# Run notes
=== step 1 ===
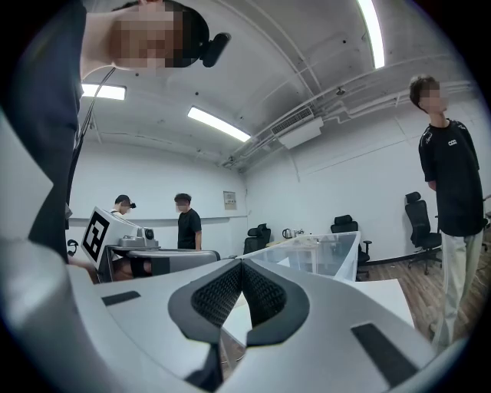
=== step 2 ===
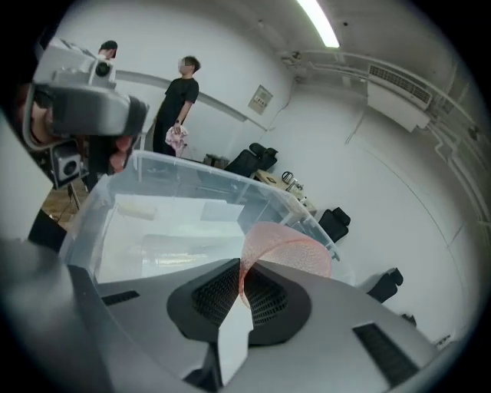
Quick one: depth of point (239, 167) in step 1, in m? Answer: 3.95
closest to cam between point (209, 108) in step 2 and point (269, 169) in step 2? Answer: point (209, 108) in step 2
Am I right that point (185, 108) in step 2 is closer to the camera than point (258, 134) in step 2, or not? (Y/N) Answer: Y
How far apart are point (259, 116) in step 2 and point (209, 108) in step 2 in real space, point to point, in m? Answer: 1.21
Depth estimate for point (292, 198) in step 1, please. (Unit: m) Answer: 2.82
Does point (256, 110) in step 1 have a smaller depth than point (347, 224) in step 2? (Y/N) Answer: N
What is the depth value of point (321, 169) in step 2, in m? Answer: 1.98
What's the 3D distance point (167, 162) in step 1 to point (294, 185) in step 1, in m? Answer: 3.19
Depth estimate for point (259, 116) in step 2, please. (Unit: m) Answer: 2.49
